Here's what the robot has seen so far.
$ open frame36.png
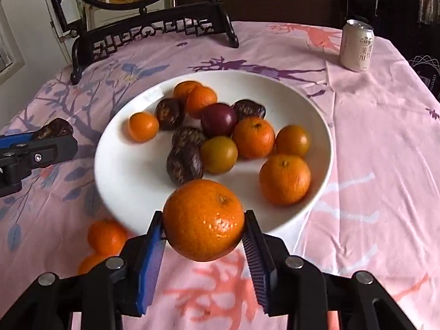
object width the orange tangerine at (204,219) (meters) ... 0.039
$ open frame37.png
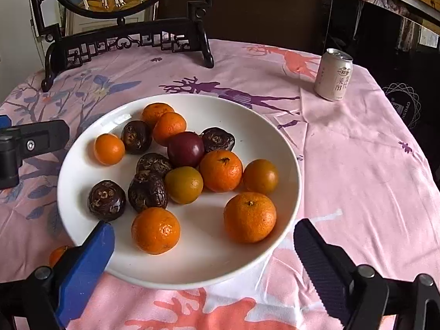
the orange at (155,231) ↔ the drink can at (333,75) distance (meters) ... 0.382
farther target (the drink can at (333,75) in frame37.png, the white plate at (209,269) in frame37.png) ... drink can
